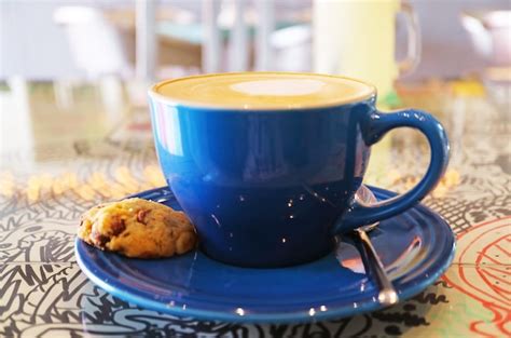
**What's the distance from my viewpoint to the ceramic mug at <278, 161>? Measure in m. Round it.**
0.39 m

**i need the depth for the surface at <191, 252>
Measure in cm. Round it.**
42 cm

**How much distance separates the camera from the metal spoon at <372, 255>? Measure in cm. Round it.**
41 cm

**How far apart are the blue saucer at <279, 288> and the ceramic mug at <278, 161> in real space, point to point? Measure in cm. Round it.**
5 cm

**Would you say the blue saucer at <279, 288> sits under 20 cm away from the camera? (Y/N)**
N

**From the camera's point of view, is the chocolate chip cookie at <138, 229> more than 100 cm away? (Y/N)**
N

